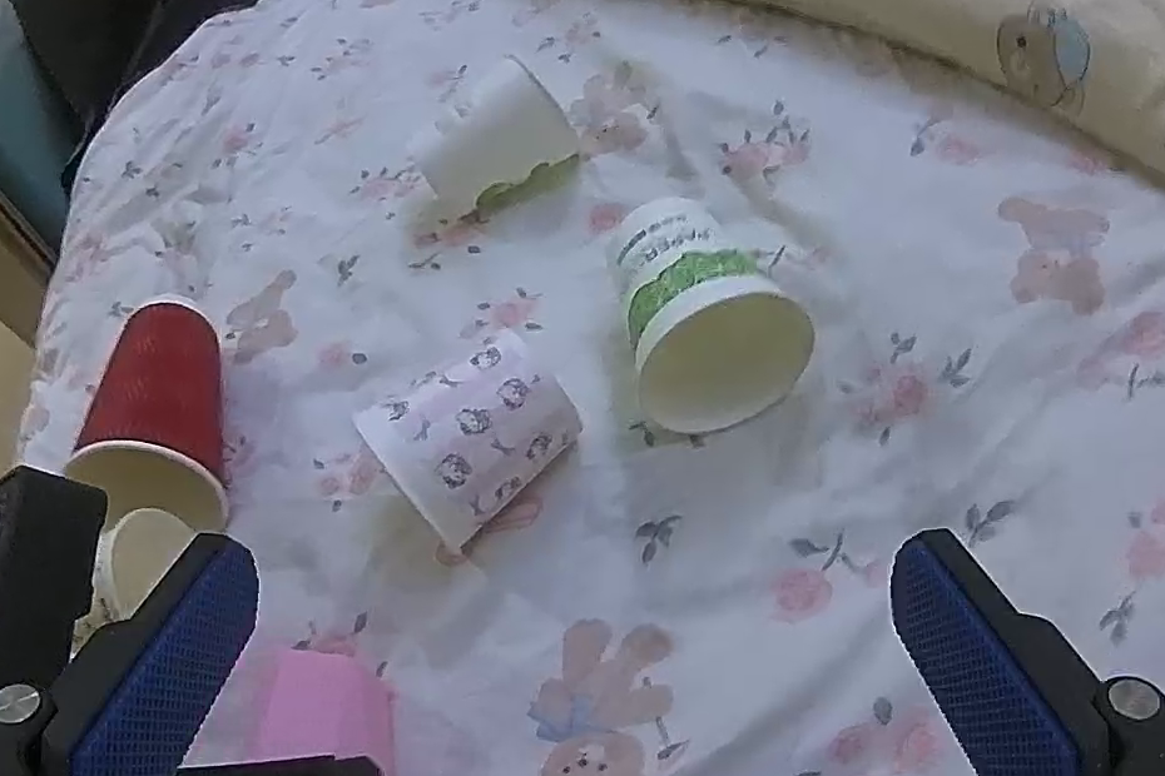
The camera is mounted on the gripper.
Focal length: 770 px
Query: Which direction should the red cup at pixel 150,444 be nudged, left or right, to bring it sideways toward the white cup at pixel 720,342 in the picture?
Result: right
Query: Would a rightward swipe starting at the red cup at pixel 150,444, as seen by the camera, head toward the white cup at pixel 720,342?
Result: yes
